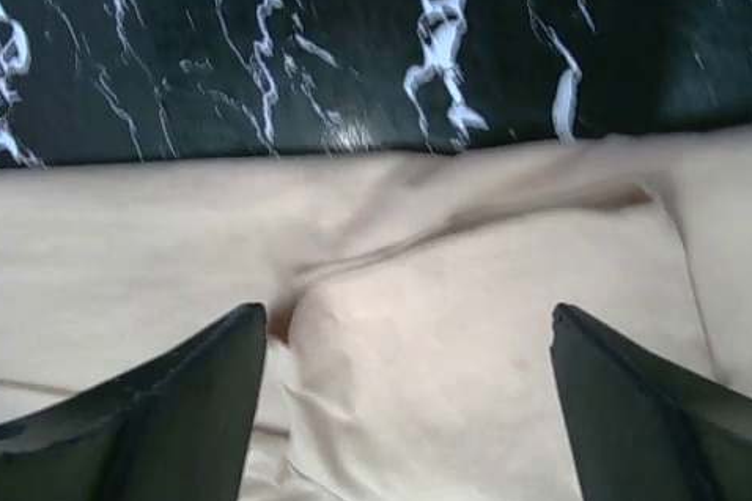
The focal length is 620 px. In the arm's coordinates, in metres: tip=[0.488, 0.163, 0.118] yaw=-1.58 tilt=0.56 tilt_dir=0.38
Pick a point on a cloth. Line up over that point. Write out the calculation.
Cloth: at (411, 276)
Where the gripper would land: (465, 206)
Gap right in the picture ~ -0.022 m
Gap up in the picture ~ -0.031 m
Picture right, in the arm's axes = (cos(yaw), sin(yaw)) = (cos(-1.58), sin(-1.58)) = (-0.009, -1.000)
Picture up, in the arm's axes = (-sin(yaw), cos(yaw)) = (1.000, -0.009)
Move = gap right * picture right + gap up * picture up = -0.022 * (-0.009, -1.000) + (-0.031) * (1.000, -0.009) = (-0.031, 0.022) m
Goal = tip + move = (0.488, 0.163) + (-0.031, 0.022) = (0.457, 0.185) m
Length of the move = sqrt((-0.031)**2 + 0.022**2) = 0.038 m
Lined up before moving (within 0.02 m)? 0.038 >= 0.02, so no
